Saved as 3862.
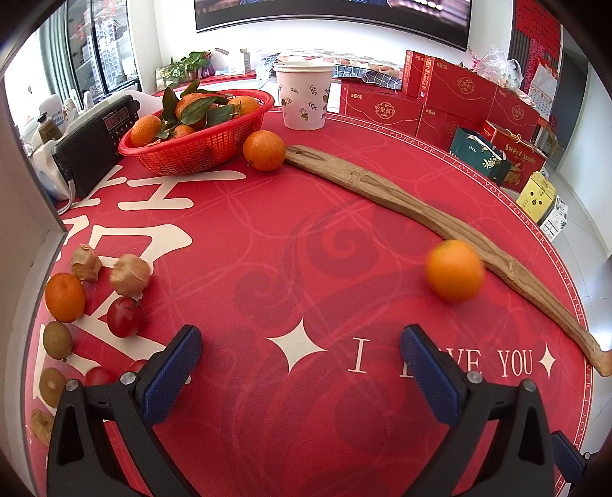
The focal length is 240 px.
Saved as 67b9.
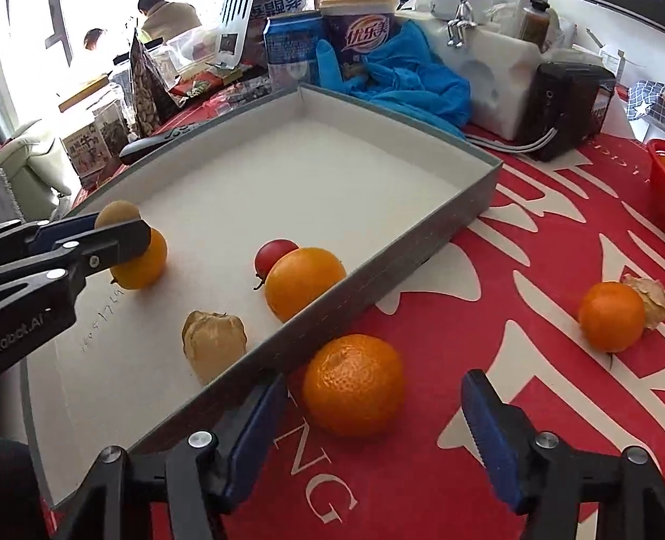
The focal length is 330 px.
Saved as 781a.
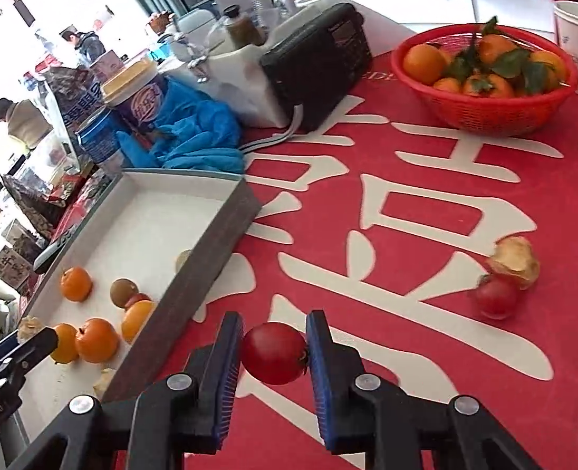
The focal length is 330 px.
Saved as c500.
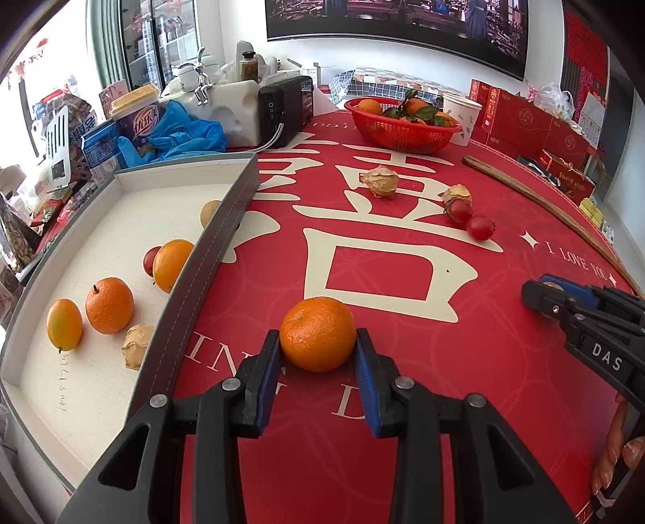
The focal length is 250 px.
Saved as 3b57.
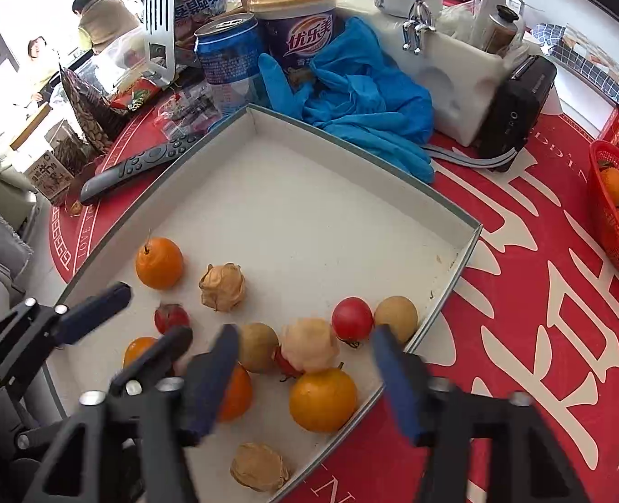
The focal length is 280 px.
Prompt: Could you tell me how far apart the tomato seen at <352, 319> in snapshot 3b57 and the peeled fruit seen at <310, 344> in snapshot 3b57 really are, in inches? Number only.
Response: 1.3

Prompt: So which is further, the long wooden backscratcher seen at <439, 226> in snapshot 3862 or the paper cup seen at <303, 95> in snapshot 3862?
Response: paper cup

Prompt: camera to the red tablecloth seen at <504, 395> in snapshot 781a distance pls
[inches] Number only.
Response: 4.6

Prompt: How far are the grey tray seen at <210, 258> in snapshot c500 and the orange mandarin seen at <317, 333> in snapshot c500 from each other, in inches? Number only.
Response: 3.5

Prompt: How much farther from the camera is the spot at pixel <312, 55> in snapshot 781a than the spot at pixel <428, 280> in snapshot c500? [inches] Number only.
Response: 4.8

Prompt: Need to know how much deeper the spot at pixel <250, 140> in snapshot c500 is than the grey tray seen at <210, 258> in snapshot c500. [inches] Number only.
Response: 5.6

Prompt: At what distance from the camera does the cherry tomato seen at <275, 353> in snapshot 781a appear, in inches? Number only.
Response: 4.1

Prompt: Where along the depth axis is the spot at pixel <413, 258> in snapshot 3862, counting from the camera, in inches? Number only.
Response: 5.6

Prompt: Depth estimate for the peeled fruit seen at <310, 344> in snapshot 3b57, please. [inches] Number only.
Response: 4.8

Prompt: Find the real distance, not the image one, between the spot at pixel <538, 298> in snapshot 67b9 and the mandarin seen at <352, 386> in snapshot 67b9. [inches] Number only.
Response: 4.4

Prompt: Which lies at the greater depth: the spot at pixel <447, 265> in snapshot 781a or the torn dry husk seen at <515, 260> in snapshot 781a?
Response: spot at pixel <447, 265> in snapshot 781a

